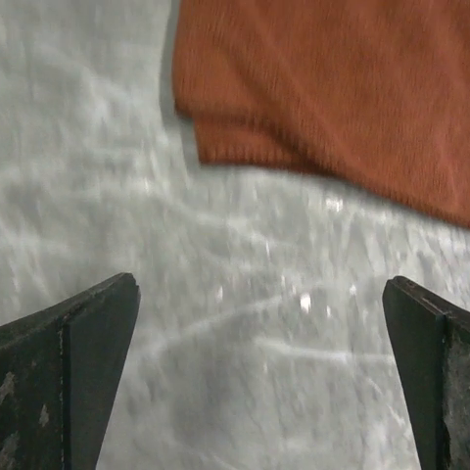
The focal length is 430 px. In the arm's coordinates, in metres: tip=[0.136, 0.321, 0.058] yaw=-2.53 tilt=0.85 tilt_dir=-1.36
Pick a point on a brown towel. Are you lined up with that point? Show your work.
Brown towel: pixel (441, 102)
Spot straight below the gripper: (218, 262)
Error right in the image ~ 0.113 m
Error up in the image ~ 0.078 m
Image right, in the arm's axes = (cos(yaw), sin(yaw)) = (cos(-2.53), sin(-2.53)) = (-0.819, -0.574)
Image up, in the arm's axes = (-sin(yaw), cos(yaw)) = (0.574, -0.819)
Move = error right * image right + error up * image up = 0.113 * (-0.819, -0.574) + 0.078 * (0.574, -0.819) = (-0.048, -0.129) m
Target = tip + move = (0.136, 0.321) + (-0.048, -0.129) = (0.088, 0.192) m
Distance to move = sqrt((-0.048)**2 + (-0.129)**2) = 0.138 m
Lined up (within 0.02 m)? 0.138 >= 0.02, so no
